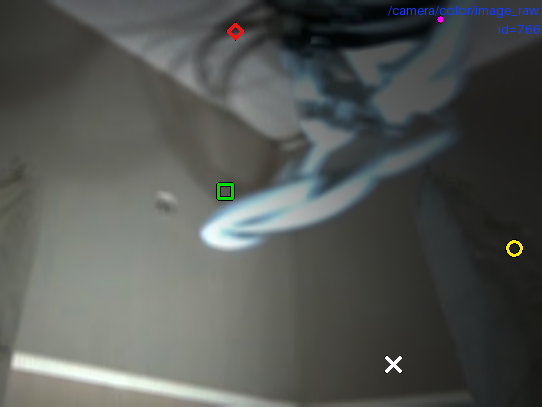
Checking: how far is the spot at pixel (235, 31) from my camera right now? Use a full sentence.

The distance from the camera to the spot at pixel (235, 31) is 21.1 cm.

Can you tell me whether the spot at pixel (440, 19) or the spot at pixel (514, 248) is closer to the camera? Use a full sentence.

Weighing the spot at pixel (440, 19) against the spot at pixel (514, 248) for camera distance, the nearer is the spot at pixel (514, 248).

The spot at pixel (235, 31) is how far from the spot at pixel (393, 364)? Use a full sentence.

The direct distance between the spot at pixel (393, 364) and the spot at pixel (235, 31) works out to 13.5 cm.

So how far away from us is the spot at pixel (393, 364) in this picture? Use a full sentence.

The spot at pixel (393, 364) has a depth from the camera of 22.9 cm.

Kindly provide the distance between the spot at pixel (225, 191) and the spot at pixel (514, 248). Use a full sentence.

The direct distance between the spot at pixel (225, 191) and the spot at pixel (514, 248) works out to 14.8 cm.

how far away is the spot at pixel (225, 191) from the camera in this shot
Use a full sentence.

The estimated depth of the spot at pixel (225, 191) from the camera is 23.7 cm.

